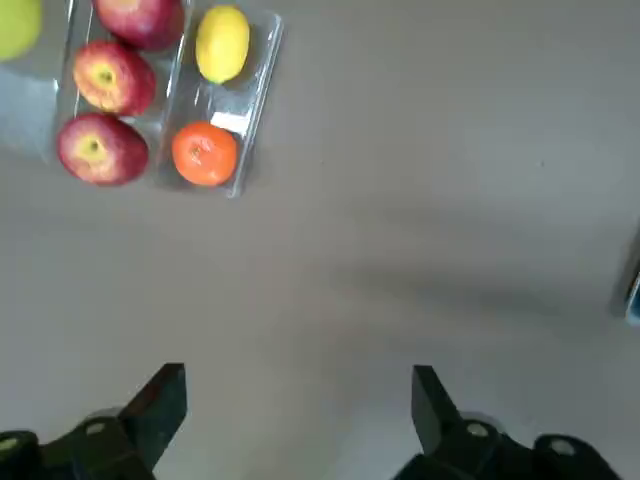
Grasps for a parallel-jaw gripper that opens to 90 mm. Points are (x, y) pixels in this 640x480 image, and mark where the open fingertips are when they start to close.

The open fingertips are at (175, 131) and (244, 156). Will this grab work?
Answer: Yes

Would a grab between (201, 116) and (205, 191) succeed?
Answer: Yes

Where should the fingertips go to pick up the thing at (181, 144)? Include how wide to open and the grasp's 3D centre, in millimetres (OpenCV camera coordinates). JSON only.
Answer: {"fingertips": [[206, 116], [207, 191]], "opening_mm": 90, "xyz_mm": [-141, -112, 474]}

